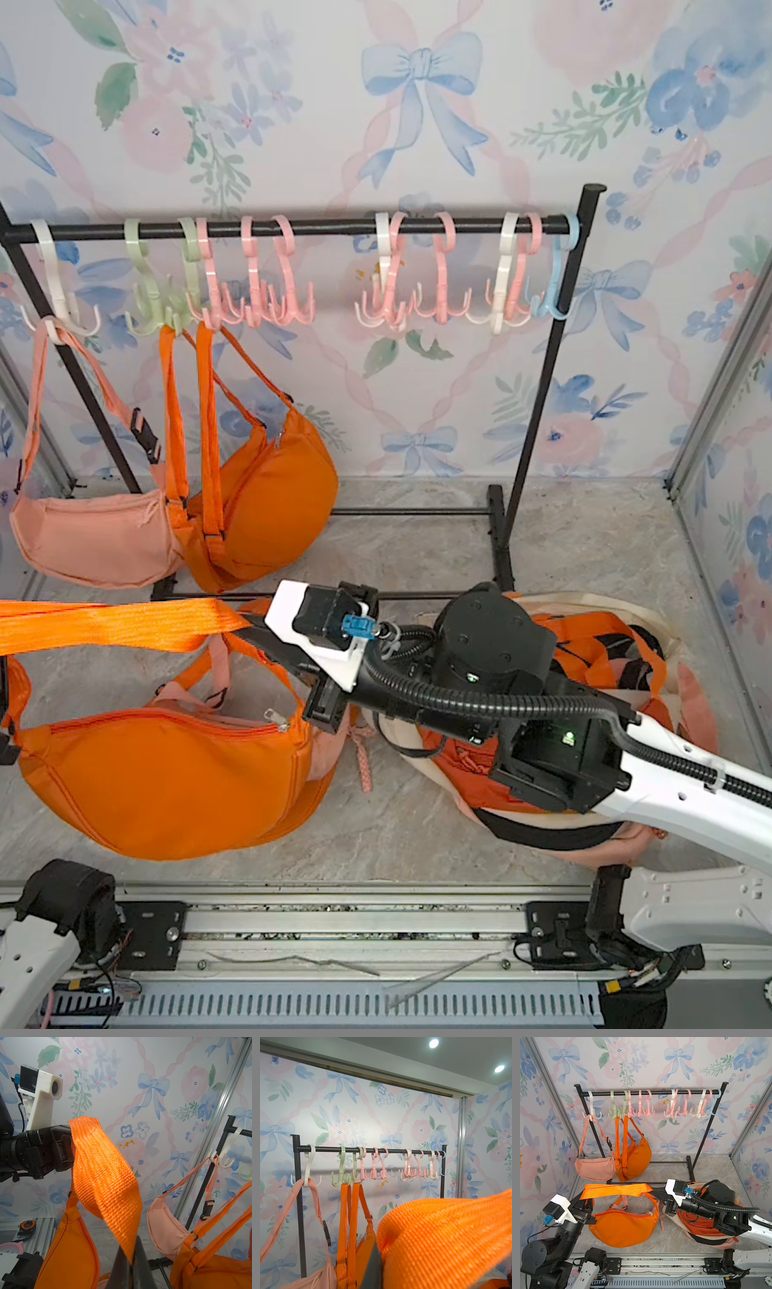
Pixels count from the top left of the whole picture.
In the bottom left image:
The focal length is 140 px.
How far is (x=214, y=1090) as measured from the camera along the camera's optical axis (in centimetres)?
66.7

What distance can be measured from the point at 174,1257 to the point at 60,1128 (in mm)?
524

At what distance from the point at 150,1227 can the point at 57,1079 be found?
57.9 cm

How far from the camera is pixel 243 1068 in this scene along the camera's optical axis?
0.637 m

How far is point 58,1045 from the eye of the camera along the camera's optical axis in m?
0.462

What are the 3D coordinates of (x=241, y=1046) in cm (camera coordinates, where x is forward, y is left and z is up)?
(61.6, -53.2, 49.9)

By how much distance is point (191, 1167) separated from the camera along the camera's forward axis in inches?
32.21

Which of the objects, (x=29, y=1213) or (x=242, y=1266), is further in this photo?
(x=29, y=1213)

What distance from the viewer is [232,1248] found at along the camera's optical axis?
23.72 inches

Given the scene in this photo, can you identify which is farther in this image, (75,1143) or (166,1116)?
(166,1116)

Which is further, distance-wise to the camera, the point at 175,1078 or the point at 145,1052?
the point at 175,1078

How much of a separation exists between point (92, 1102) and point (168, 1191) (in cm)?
46.1

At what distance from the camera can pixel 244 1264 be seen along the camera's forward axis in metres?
0.435

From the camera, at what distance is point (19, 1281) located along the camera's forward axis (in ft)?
1.104

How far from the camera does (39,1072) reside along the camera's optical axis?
0.684 ft

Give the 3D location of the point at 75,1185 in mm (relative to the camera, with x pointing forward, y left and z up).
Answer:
(85, 29, -13)

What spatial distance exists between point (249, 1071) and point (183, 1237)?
74.7 cm
